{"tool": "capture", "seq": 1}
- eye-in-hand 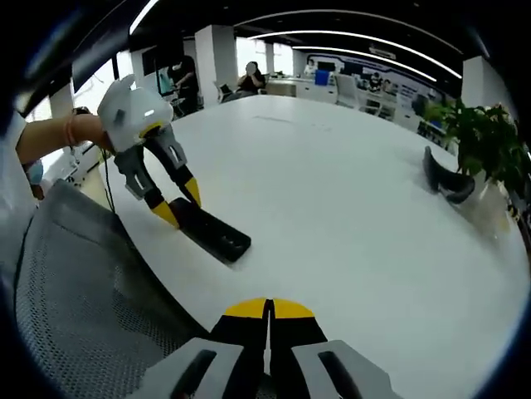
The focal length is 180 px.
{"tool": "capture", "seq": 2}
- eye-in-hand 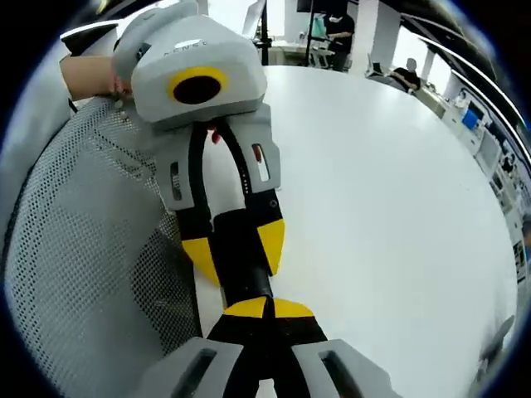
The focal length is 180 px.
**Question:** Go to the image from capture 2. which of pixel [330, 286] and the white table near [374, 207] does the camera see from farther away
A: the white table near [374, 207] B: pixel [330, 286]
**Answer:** A

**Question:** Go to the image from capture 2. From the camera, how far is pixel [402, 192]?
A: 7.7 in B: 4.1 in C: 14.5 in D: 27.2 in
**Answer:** A

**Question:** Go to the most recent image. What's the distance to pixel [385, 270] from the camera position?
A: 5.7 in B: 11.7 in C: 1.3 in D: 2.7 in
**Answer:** A

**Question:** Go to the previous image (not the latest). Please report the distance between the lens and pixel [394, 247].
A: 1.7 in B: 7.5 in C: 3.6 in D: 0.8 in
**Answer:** B

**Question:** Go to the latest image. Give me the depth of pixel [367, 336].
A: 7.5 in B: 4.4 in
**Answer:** B

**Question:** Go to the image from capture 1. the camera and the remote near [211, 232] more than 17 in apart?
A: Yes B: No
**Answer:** B

